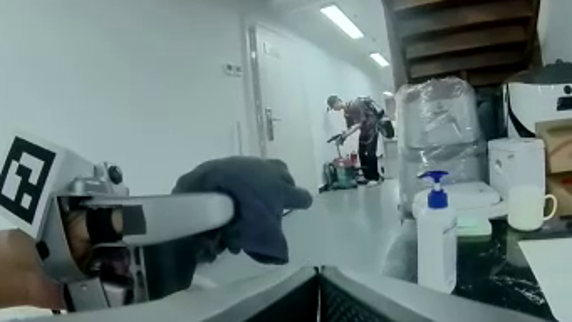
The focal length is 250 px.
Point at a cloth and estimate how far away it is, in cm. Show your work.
Location: (260, 186)
Edges: (240, 251), (245, 158)
Span in pixels = sqrt((245 - 240)**2 + (251 - 158)**2) = 93 px
Actual span ~ 6.8 cm
Depth = focal length * actual span / span in pixels = 250 * 6.8 / 93 = 18.3 cm
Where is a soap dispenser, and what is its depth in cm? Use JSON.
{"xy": [436, 225], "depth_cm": 33.7}
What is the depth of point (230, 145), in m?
2.10
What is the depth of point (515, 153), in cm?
101.3
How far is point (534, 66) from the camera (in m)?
1.98
